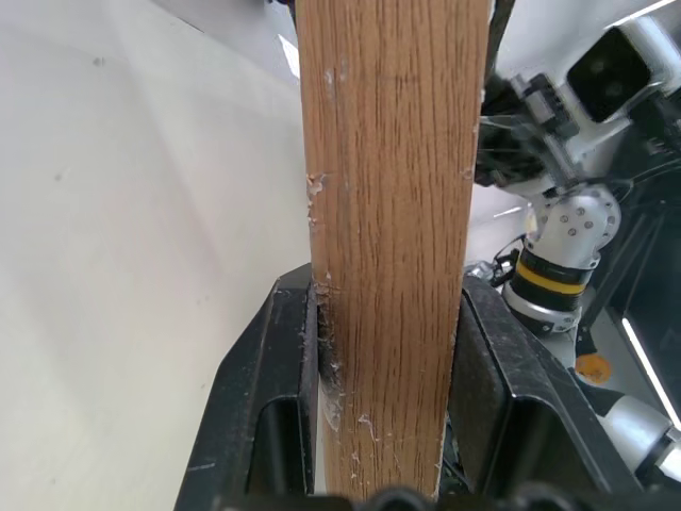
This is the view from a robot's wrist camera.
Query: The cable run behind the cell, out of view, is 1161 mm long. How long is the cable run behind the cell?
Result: 1161 mm
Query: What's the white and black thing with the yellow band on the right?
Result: part of a robot arm
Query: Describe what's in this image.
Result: A wrist-camera view of a scuffed piece of wood between two black gripper fingers, with a pale surface on the left and a robot arm in the background on the right.
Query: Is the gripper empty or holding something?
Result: It's holding something between its fingers.
Query: For the point at (103, 72) and the light-wood rail at (393, 160), which is farther from the camera?
Result: point at (103, 72)
